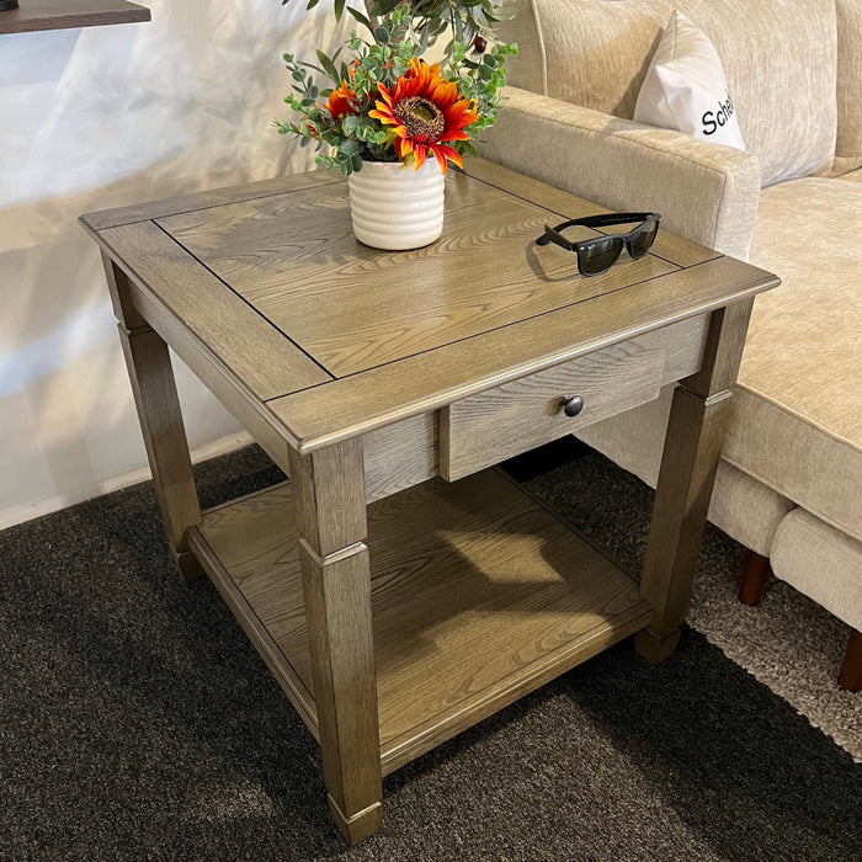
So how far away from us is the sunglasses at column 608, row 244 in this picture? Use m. 1.535
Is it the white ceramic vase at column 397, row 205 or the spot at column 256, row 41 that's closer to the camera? white ceramic vase at column 397, row 205
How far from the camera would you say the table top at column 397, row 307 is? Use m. 1.492
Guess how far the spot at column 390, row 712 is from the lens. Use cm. 164.6
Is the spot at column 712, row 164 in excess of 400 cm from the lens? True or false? False
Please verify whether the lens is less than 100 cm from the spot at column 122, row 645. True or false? False
